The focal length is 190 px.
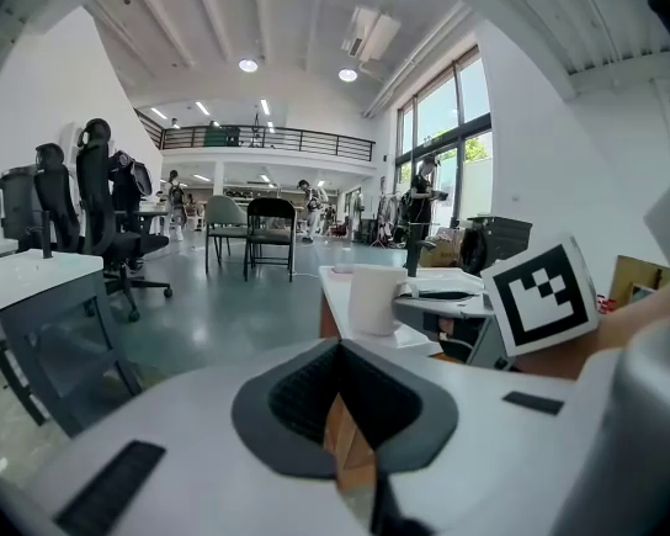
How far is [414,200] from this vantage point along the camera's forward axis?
2.33 m

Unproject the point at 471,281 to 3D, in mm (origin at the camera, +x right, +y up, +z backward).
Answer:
(502, -58, -597)

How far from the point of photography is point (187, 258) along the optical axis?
6.977ft

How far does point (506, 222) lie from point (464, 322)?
1976 millimetres

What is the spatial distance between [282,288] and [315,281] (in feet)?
1.27

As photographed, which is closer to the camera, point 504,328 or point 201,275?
point 504,328

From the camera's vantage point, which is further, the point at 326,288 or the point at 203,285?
the point at 203,285

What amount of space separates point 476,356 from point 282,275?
193.3cm

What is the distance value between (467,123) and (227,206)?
4.09m

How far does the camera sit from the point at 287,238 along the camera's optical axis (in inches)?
71.19

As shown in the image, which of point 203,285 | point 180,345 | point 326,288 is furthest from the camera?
point 203,285

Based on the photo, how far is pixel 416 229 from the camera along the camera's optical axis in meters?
0.55

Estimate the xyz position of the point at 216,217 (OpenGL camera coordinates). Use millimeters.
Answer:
(-1115, 456, -1528)

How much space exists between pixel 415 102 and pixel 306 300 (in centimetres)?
580.2

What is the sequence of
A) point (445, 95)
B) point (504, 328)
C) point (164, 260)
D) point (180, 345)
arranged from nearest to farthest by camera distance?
point (504, 328), point (180, 345), point (164, 260), point (445, 95)

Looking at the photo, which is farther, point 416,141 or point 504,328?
point 416,141

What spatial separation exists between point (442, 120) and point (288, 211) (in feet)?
13.73

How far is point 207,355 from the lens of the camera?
0.73 metres

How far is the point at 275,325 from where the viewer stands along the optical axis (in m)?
1.07

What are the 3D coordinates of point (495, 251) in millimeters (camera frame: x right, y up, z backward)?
(1514, 123, -1420)

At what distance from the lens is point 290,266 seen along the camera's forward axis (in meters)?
1.86

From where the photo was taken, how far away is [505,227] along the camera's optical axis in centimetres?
134.7

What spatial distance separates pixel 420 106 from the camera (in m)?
3.65
